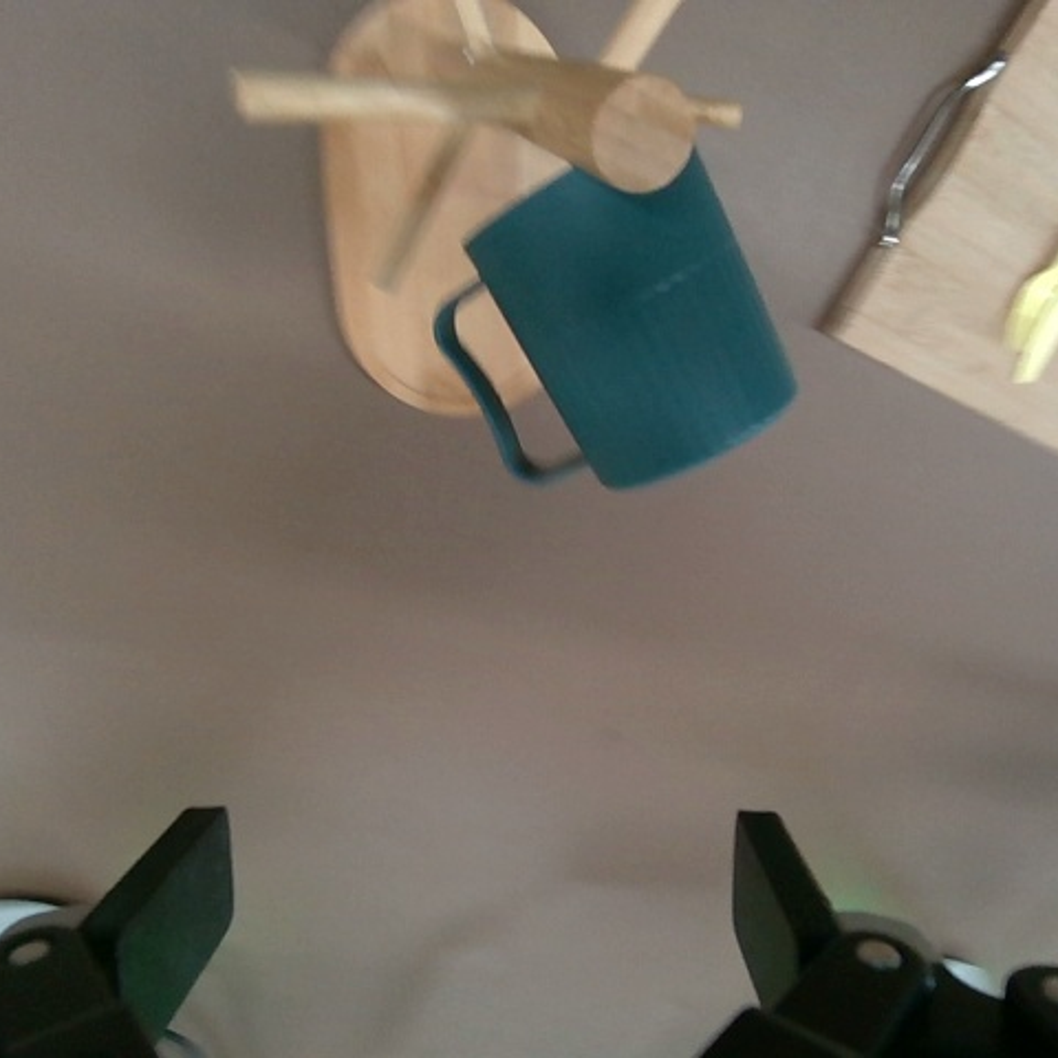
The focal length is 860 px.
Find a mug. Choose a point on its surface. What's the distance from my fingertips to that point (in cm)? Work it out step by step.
Where the fingertips would meet: pixel (482, 861), depth ≈ 16.4 cm
Mug: pixel (624, 292), depth ≈ 24.6 cm
Forward = object depth − fingertip depth = 24.6 − 16.4 = 8.2 cm
Right of the fingertips ≈ 3.6 cm
Down from the fingertips ≈ -13.3 cm
Distance = √(forward² + right² + down²) = √(8.2² + 3.6² + (-13.3)²) = 16.0 cm
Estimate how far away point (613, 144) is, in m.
0.19
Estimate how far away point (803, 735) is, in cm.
77.4
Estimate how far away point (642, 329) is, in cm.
25.0
